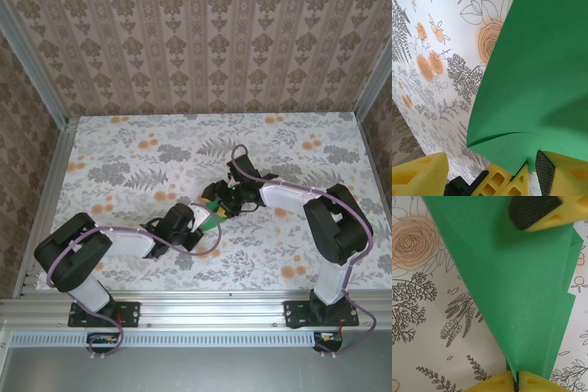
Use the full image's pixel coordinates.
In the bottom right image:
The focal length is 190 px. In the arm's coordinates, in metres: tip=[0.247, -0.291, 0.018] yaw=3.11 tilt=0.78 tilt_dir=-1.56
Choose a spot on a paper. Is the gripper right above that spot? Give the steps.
Paper: at (515, 282)
Where the gripper would land: (516, 380)
Error right in the picture: about 0.001 m
Error up in the picture: about 0.049 m
Picture right, in the arm's axes = (cos(yaw), sin(yaw)) = (cos(3.11), sin(3.11)) = (-1.000, 0.032)
Picture up, in the arm's axes = (-sin(yaw), cos(yaw)) = (-0.032, -1.000)
Move = error right * picture right + error up * picture up = 0.001 * (-1.000, 0.032) + 0.049 * (-0.032, -1.000) = (-0.003, -0.049) m
Target = tip + move = (0.247, -0.291) + (-0.003, -0.049) = (0.244, -0.340) m
Distance to move = sqrt((-0.003)^2 + (-0.049)^2) = 0.049 m
Lined up (within 0.02 m)? 0.049 >= 0.02, so no
